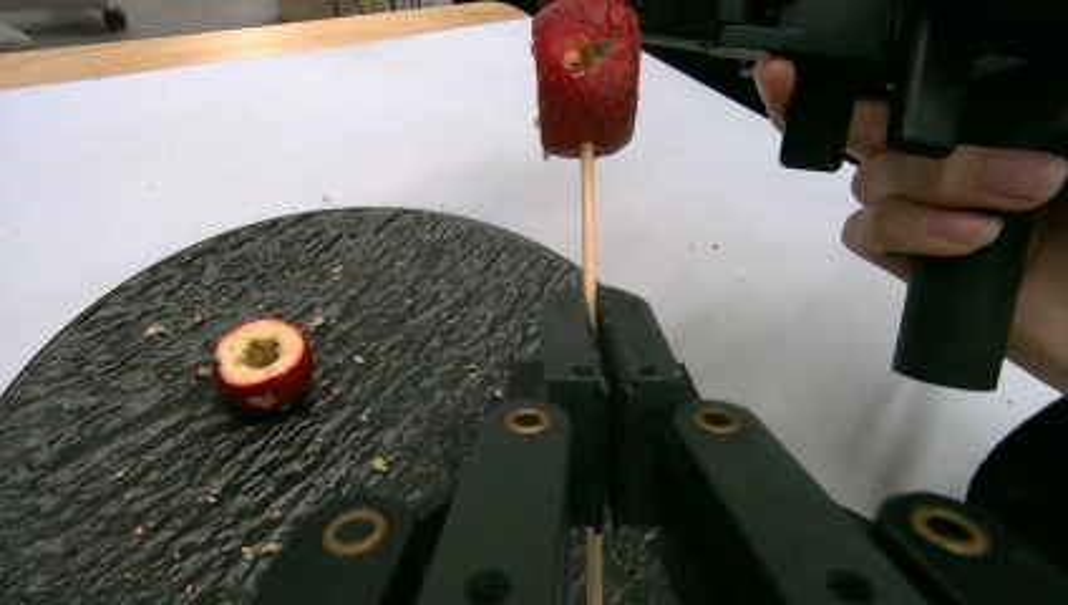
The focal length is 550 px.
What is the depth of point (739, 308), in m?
0.273
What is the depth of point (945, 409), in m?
0.247
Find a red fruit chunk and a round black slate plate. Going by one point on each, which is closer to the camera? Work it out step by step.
Red fruit chunk: at (265, 359), depth ≈ 17.7 cm
Round black slate plate: at (157, 487), depth ≈ 15.4 cm
Compare the depths: 15.4 < 17.7
Answer: round black slate plate
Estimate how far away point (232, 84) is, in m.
0.334
